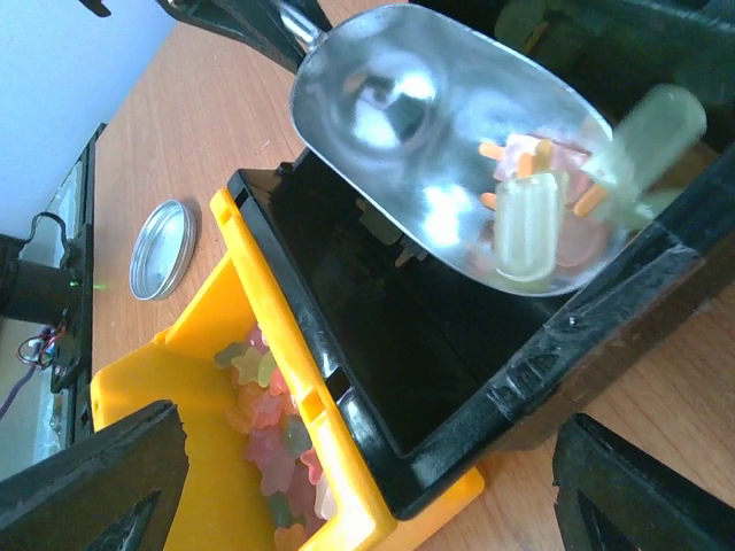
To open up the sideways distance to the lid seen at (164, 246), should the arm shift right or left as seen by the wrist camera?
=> Right.
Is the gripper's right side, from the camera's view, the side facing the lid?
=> No.
